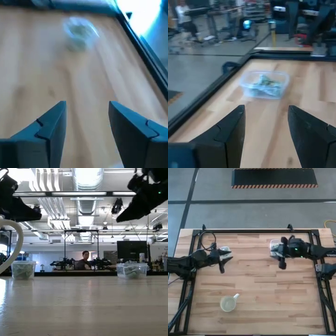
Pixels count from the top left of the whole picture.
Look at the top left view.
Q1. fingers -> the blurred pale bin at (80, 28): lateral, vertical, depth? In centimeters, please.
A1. left by 0.2 centimetres; up by 4.9 centimetres; forward by 31.8 centimetres

